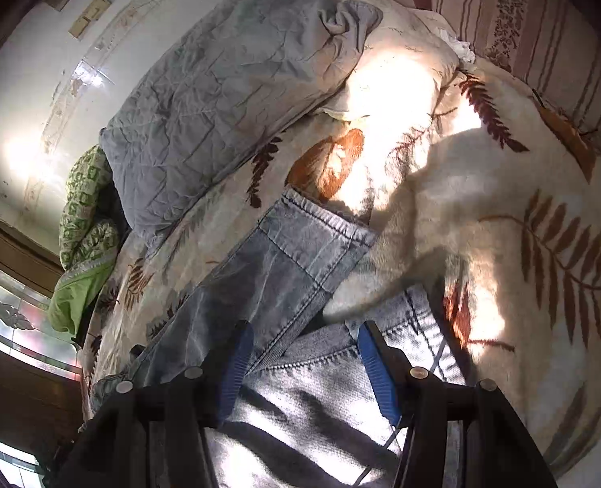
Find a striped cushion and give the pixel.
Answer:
(540,37)

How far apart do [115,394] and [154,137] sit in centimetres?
47.4

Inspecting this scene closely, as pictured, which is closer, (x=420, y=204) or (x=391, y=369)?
(x=391, y=369)

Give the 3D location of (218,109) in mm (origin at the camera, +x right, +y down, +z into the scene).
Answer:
(-131, -216, 338)

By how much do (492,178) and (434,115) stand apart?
122 mm

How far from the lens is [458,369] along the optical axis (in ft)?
0.430

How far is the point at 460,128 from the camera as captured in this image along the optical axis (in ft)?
0.747

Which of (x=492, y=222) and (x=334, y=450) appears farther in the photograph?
(x=492, y=222)

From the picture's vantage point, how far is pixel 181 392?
6.0 centimetres

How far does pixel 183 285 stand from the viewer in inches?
14.36

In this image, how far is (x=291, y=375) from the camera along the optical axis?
0.626 ft

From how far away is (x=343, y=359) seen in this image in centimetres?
17.2

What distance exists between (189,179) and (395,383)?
1.449 ft

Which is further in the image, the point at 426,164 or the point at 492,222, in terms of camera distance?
the point at 426,164

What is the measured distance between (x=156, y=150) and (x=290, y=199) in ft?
0.983

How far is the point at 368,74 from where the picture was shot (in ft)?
0.931

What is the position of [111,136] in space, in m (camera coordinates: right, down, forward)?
(-0.467, -0.275, 0.435)

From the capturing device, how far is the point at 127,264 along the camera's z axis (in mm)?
552
